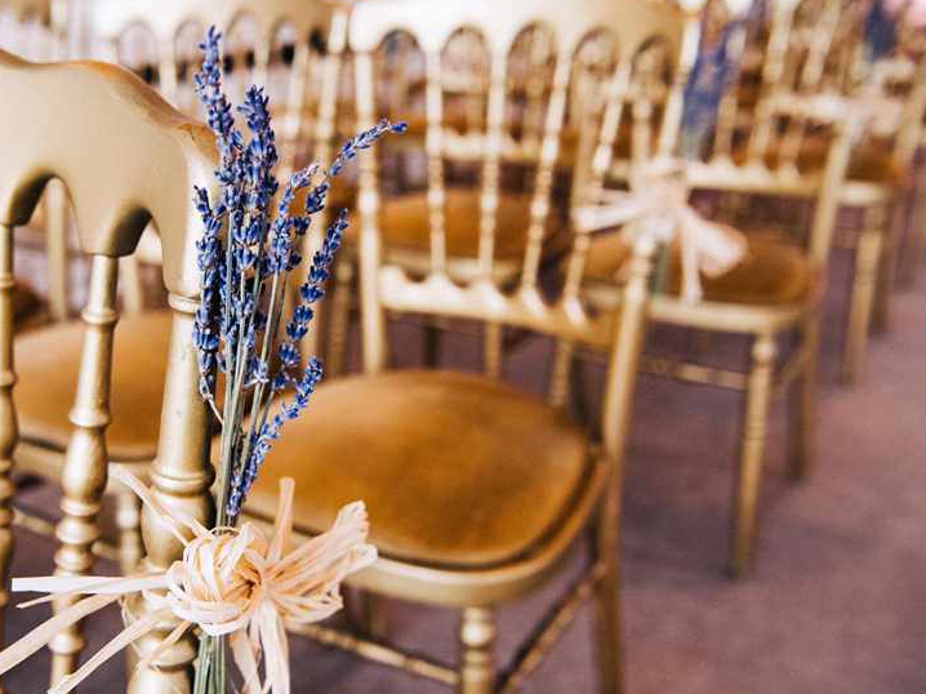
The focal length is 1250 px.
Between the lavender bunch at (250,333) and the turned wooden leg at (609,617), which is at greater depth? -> the turned wooden leg
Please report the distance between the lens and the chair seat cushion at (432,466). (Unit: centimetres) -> about 128.3 centimetres
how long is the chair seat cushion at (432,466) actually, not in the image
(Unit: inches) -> about 13.3 inches
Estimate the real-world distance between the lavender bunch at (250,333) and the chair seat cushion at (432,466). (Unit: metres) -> about 0.589 metres
